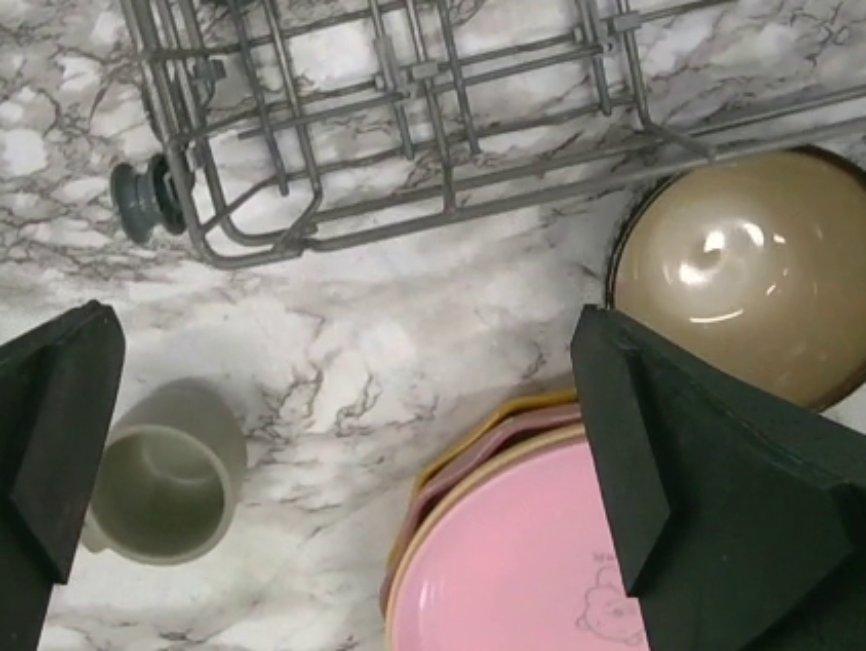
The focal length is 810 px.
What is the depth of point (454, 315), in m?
0.367
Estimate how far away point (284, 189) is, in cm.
34.6
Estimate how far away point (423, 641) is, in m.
0.343
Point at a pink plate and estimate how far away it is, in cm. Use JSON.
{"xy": [514, 615], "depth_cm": 34.8}
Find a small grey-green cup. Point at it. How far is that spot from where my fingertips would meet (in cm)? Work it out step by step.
Where the fingertips would meet: pixel (345, 328), depth ≈ 14.9 cm
Small grey-green cup: pixel (173, 467), depth ≈ 38.4 cm
Ahead = object depth - fingertip depth = 38.4 - 14.9 = 23.5 cm
Right of the fingertips ≈ -9.3 cm
Down from the fingertips ≈ 9.7 cm
Total distance = √(ahead² + right² + down²) = √(23.5² + (-9.3)² + 9.7²) = 27.1 cm
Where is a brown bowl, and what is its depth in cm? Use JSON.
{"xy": [766, 261], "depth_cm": 34.3}
